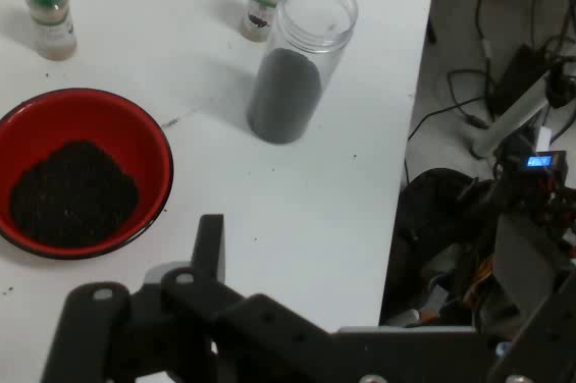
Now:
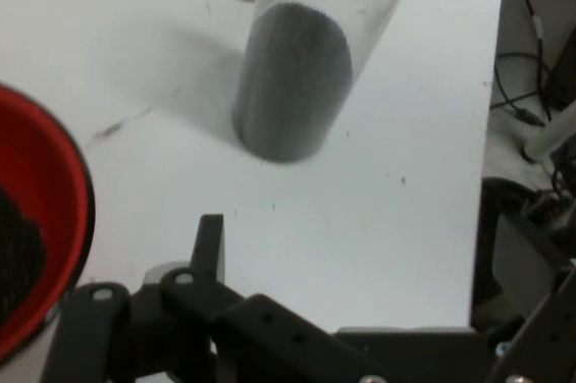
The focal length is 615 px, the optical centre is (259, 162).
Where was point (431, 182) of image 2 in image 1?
[372, 157]
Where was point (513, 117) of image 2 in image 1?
[463, 122]
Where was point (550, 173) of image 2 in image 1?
[491, 166]
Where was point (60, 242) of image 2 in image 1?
[149, 187]
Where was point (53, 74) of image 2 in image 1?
[135, 88]
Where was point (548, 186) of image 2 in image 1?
[490, 177]
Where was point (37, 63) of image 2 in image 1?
[124, 81]
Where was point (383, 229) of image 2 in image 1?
[341, 185]
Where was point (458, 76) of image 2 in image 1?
[391, 91]
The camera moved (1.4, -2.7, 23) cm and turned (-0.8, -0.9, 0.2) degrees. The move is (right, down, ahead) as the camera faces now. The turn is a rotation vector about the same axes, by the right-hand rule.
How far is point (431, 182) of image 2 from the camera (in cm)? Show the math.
Same point in image 1: (372, 157)
Lens distortion: small
Corrected for the turn = (372, 157) rotated by (0.8, 0.9, -0.2) degrees = (382, 148)
Shift in x = 382 - 431 = -49 px
Pixels from centre = 382 - 259 = 123 px
Depth = (focal length * move right - pixels from centre * move ahead) / shift = (615 * 1.4 - 123 * 23) / (-49) = (861 - 2829) / (-49) = -1968 / (-49) = 40.2 cm
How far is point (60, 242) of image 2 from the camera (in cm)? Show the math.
Same point in image 1: (149, 187)
Lens distortion: small
Corrected for the turn = (149, 187) rotated by (0.8, 0.9, -0.2) degrees = (159, 179)
Shift in x = 159 - 60 = 99 px
Pixels from centre = 159 - 259 = -100 px
Depth = (focal length * move right - pixels from centre * move ahead) / shift = (615 * 1.4 - (-100) * 23) / 99 = (861 - (-2300)) / 99 = 3161 / 99 = 31.9 cm
